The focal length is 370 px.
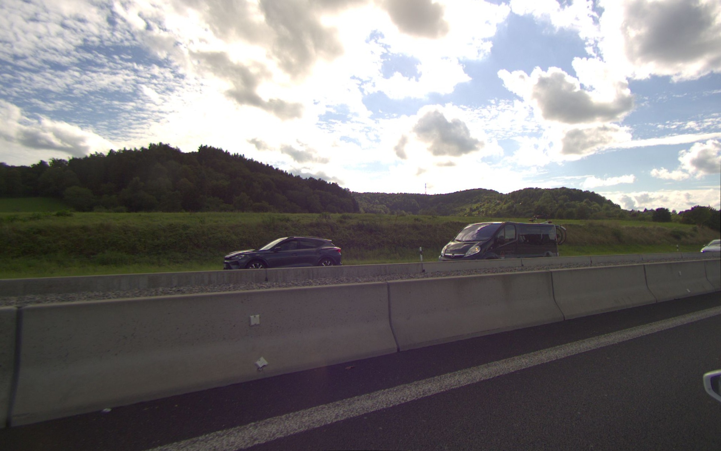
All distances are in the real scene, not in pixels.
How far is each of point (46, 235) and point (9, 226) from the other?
5.19ft

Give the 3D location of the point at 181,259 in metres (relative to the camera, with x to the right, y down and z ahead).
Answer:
(-9.92, 1.63, 20.14)

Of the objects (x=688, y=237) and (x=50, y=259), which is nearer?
(x=50, y=259)

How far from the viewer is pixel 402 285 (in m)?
4.83

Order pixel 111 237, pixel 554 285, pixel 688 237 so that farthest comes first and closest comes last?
1. pixel 688 237
2. pixel 111 237
3. pixel 554 285

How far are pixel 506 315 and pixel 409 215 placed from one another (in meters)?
31.7

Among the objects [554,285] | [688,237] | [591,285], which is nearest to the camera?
[554,285]

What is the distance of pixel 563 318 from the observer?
624 centimetres

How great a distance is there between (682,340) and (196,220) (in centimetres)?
2508

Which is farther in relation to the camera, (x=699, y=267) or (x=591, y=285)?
(x=699, y=267)

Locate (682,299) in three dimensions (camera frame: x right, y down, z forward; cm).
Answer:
(701, 151, 813)

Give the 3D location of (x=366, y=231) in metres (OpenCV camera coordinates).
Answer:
(0.25, 0.27, 28.33)

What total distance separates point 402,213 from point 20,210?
100ft

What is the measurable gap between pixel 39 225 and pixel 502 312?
22.8 m

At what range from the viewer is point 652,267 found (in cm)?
862

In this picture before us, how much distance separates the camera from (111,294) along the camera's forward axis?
4561mm

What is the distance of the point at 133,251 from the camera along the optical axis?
19.8 metres

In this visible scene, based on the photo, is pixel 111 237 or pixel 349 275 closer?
pixel 349 275

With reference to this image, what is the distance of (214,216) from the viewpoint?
2650 cm

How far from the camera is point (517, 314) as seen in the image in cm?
579

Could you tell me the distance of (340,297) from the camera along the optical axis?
14.2 feet

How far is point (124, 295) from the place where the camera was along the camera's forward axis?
4564 mm

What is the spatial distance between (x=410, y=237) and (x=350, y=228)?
508cm
